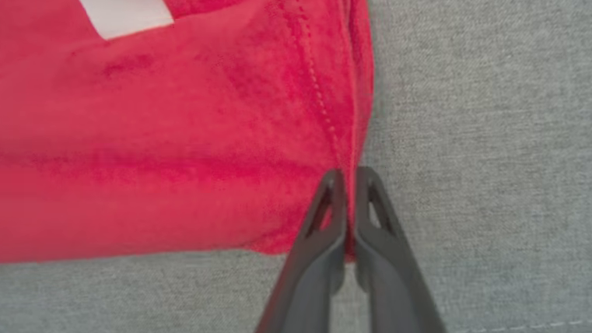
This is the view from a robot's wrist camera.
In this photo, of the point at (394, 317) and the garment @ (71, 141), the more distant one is the garment @ (71, 141).
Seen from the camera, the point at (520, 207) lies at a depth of 116 millimeters.
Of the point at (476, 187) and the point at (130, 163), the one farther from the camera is the point at (130, 163).
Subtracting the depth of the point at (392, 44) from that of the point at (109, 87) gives 22 millimeters.
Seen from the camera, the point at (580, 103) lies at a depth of 111 millimeters.
